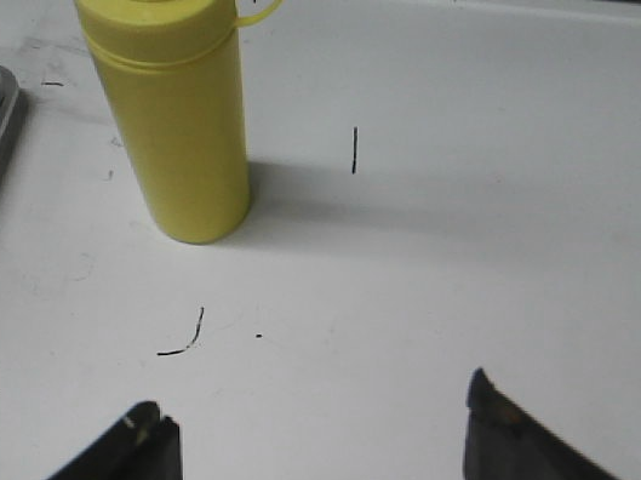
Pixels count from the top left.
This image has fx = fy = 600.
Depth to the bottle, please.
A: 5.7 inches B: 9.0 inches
B

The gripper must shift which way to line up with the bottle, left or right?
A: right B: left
B

